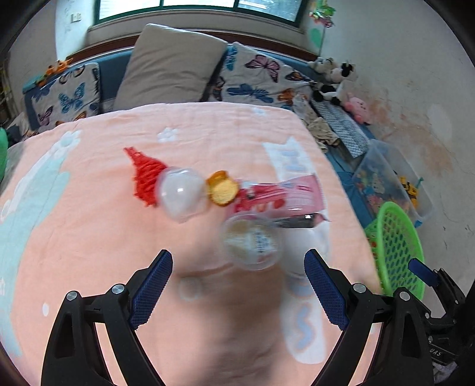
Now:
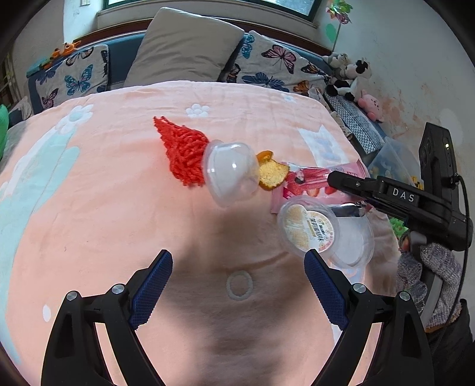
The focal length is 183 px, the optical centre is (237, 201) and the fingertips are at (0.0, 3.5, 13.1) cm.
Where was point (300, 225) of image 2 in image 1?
[242, 238]
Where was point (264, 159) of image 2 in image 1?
[218, 179]
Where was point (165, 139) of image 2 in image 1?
[134, 166]
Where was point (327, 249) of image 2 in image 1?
[266, 260]
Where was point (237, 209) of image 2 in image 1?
[192, 224]
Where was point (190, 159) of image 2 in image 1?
[149, 185]
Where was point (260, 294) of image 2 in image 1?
[208, 298]
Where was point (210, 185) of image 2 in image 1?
[164, 206]
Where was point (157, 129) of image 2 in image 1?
[129, 157]
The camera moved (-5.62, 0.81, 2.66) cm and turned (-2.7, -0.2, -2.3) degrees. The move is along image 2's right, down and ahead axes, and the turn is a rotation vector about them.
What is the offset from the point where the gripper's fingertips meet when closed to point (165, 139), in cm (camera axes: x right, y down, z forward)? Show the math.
In image 1: (134, 166)
Lens distortion: too large to triangulate
Estimated depth ≈ 19.8 cm
Right of the camera ≈ -8.5 cm
Down from the camera ≈ -7.5 cm
From the fingertips = (right, down, depth) - fingertips = (-8.5, -7.5, 19.8) - (0.0, 3.5, 13.1) = (-8.5, -11.0, 6.7) cm
If I closed now, would that point be between the fingertips? no
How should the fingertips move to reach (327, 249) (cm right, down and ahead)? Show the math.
In image 1: (266, 260)
Lens distortion: too large to triangulate
Estimated depth ≈ 15.1 cm
Right of the camera ≈ 8.3 cm
Down from the camera ≈ 4.4 cm
From the fingertips = (right, down, depth) - fingertips = (8.3, 4.4, 15.1) - (0.0, 3.5, 13.1) = (8.3, 0.9, 2.0) cm
If I closed now, would that point be between the fingertips? no
